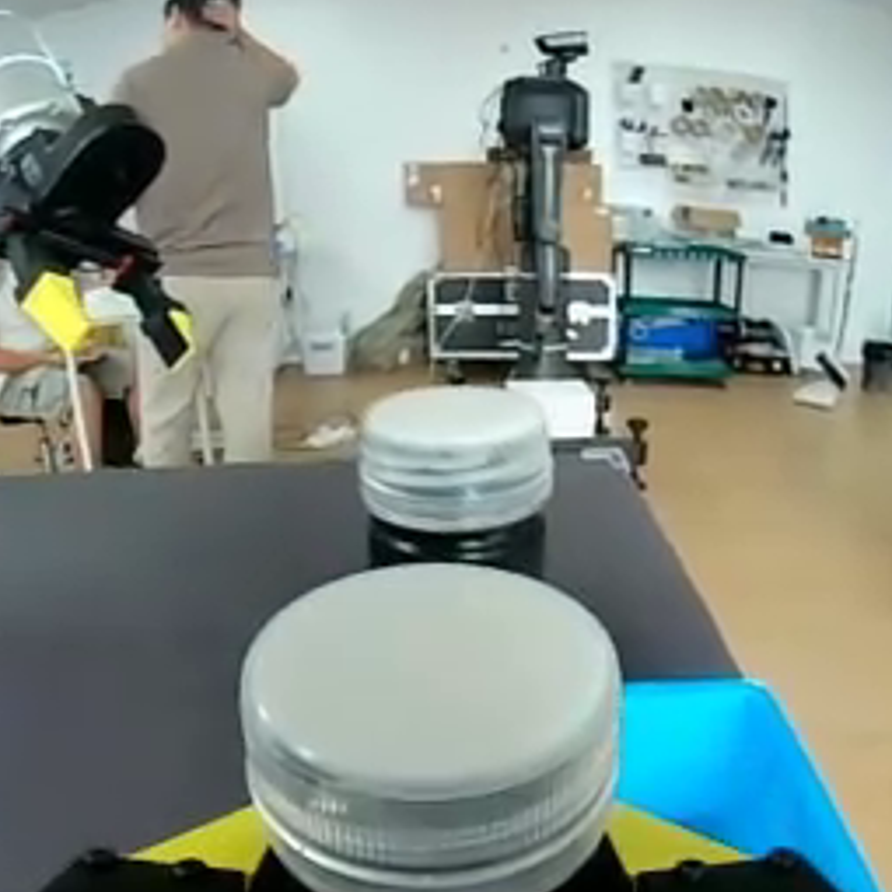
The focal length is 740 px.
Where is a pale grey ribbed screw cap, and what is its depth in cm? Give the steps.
Location: (439, 729)
Edge pixels: (246, 745), (617, 745)
Size in pixels = 617 − 246 = 371 px
Actual size ≈ 4.0 cm
Distance from the camera = focal length × actual size ÷ size in pixels = 740 × 4.0 ÷ 371 = 8.0 cm
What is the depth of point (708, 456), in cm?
280.5
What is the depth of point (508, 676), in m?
0.079
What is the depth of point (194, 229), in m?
1.529
